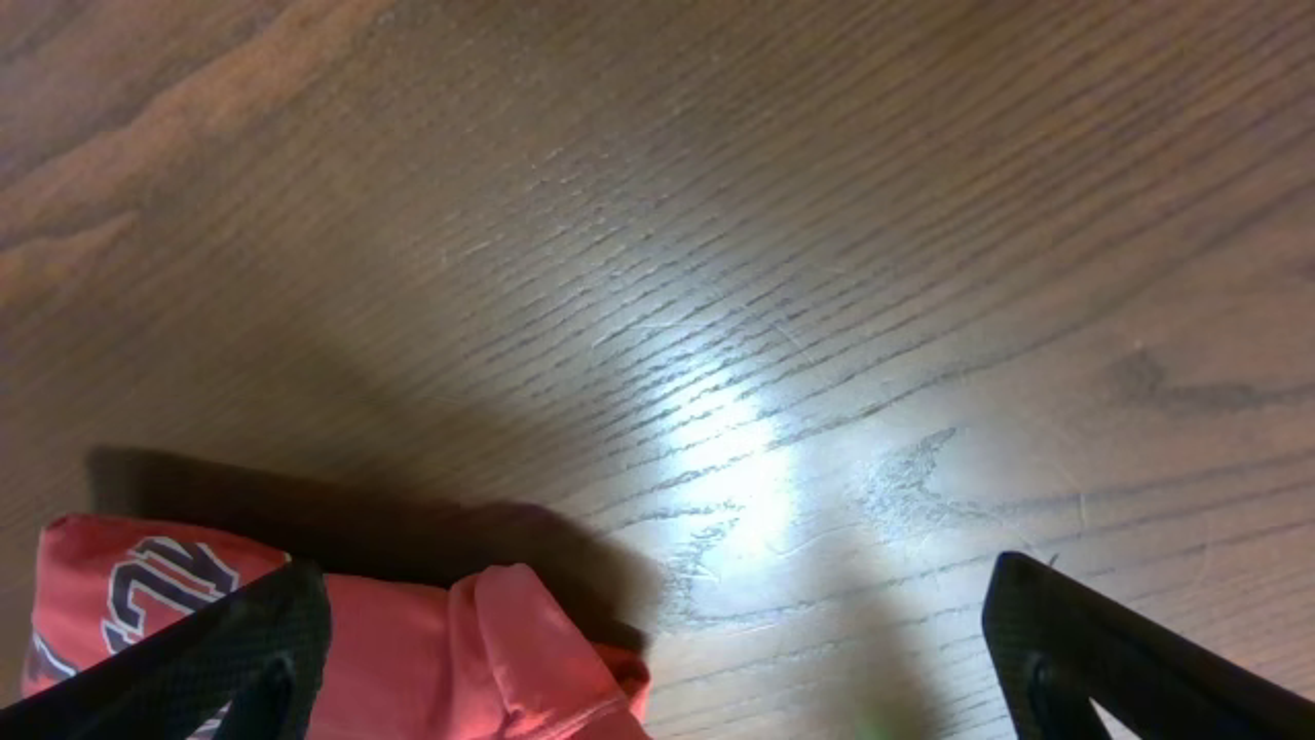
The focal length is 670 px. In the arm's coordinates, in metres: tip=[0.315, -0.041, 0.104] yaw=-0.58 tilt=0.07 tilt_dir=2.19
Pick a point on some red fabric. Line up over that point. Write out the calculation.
Red fabric: pixel (463, 664)
Where the gripper would land: (678, 330)
Gap right in the picture ≈ -0.067 m
Gap up in the picture ≈ -0.105 m
Picture right, in the arm's axes = (cos(yaw), sin(yaw)) = (cos(-0.58), sin(-0.58)) = (0.836, -0.548)
Picture up, in the arm's axes = (-sin(yaw), cos(yaw)) = (0.548, 0.836)
Move = gap right * picture right + gap up * picture up = -0.067 * (0.836, -0.548) + (-0.105) * (0.548, 0.836) = (-0.114, -0.051) m
Target = tip + move = (0.315, -0.041) + (-0.114, -0.051) = (0.201, -0.092) m
Length of the move = sqrt((-0.114)^2 + (-0.051)^2) = 0.125 m
Lined up before moving (within 0.02 m)? 0.125 >= 0.02, so no
